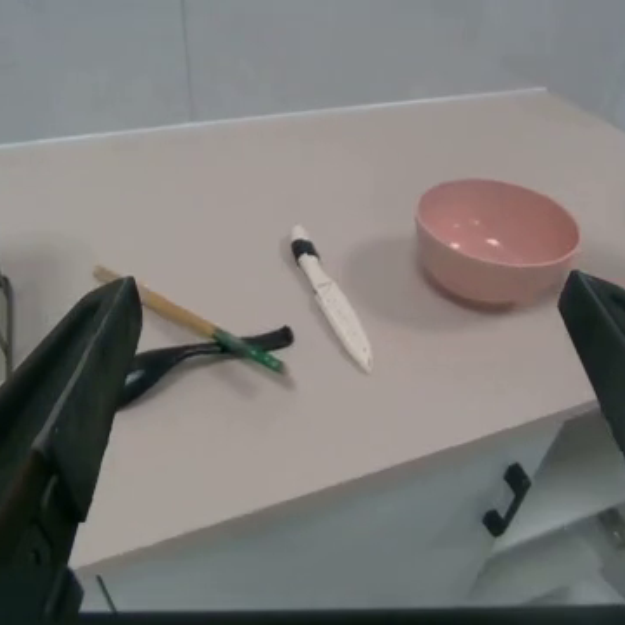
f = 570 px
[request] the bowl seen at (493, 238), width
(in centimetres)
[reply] Looks like 14.3 centimetres.
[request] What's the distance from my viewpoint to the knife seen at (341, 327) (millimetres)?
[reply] Somewhere near 494 millimetres.
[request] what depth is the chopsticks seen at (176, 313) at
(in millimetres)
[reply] Somewhere near 483 millimetres.
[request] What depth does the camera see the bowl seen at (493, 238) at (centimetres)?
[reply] About 58.1 centimetres.
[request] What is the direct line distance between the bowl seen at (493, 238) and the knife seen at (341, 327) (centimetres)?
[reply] roughly 20.3 centimetres
